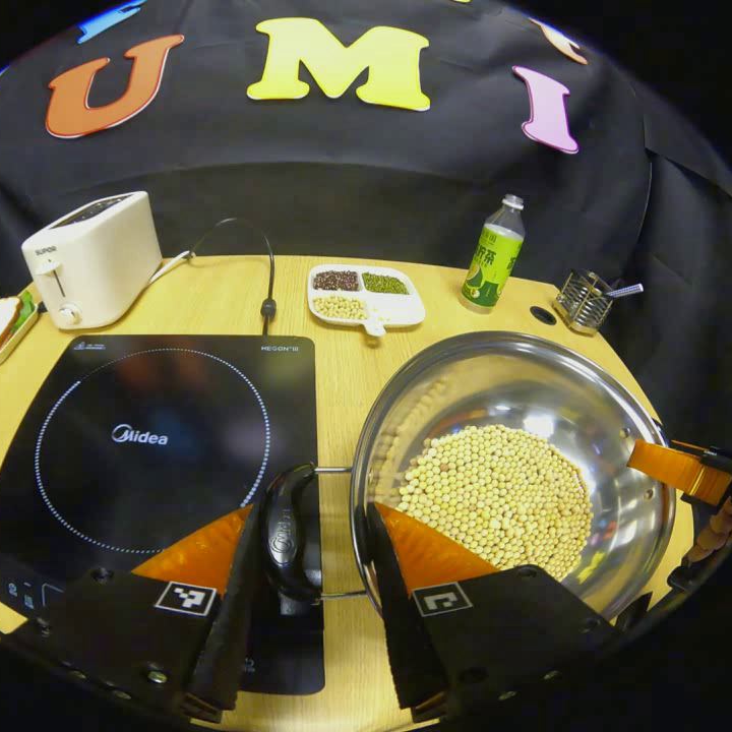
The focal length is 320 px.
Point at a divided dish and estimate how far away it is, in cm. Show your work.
Position in the image: (367, 297)
Endpoints: (308, 296), (424, 305)
Size in the image = sqrt((424 - 308)**2 + (305 - 296)**2) = 116 px
Physical size ~ 14.1 cm
Distance from the camera = focal length * physical size / size in the image = 320 * 14.1 / 116 = 38.9 cm
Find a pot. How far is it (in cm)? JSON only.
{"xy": [570, 407], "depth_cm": 21.0}
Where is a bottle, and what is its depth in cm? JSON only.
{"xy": [494, 254], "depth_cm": 33.8}
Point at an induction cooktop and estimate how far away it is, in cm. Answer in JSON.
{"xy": [154, 437], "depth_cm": 20.4}
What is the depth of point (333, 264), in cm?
44.2
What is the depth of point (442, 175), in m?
0.468
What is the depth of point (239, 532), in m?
0.110
